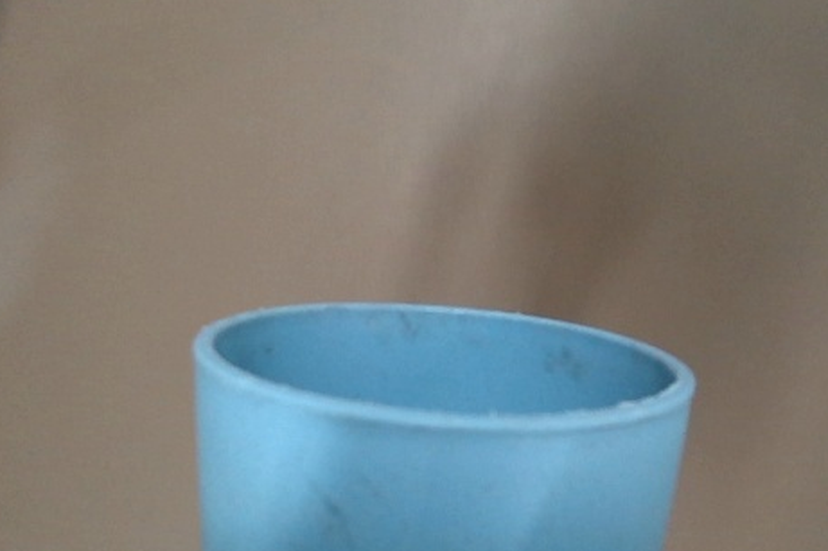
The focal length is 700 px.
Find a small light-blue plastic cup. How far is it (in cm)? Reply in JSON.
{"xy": [437, 485], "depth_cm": 8.0}
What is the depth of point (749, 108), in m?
0.521
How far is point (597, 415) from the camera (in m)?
0.084
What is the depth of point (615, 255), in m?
0.518
